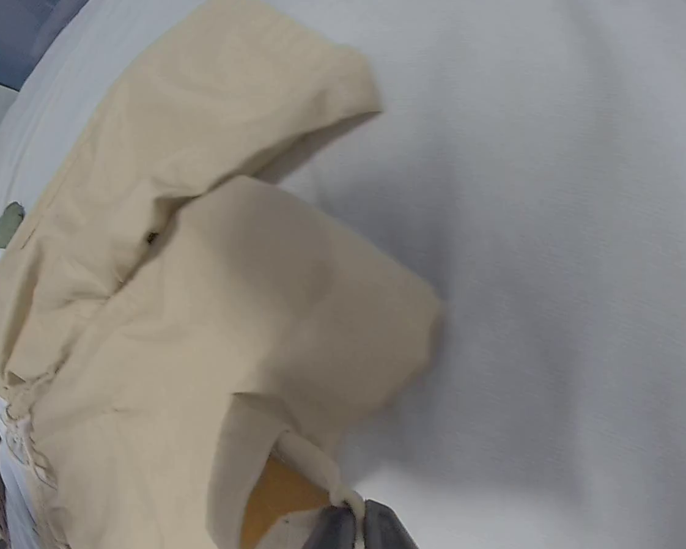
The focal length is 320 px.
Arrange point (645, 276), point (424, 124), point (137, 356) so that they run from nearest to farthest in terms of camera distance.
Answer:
point (645, 276)
point (424, 124)
point (137, 356)

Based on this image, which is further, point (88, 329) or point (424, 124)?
point (88, 329)

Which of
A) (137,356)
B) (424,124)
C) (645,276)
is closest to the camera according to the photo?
(645,276)

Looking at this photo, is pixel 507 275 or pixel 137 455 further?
pixel 137 455

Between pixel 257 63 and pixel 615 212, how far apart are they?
192 mm

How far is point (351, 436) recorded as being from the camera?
0.114 metres

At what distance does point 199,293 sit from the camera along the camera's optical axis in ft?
0.439

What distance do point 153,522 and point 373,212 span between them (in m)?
0.230

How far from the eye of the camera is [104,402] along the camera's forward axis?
0.174 meters

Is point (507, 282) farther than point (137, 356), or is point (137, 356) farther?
point (137, 356)

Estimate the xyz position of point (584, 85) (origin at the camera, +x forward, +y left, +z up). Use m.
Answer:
(0.092, -0.086, 0.074)

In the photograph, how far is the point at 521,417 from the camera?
8.6 cm

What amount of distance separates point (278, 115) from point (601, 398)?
0.160m

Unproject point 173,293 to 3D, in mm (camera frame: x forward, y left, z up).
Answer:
(140, 80, -7)

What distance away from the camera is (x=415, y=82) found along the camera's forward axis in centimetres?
12.9

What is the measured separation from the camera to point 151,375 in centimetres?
15.9

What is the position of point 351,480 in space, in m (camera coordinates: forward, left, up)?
(0.111, -0.003, -0.083)

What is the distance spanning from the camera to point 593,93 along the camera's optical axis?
0.090 m

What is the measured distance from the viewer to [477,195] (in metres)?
0.109

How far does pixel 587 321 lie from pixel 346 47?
162 millimetres

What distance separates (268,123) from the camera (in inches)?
5.14

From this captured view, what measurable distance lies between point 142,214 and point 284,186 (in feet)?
0.214

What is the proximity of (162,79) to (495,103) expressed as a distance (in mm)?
220
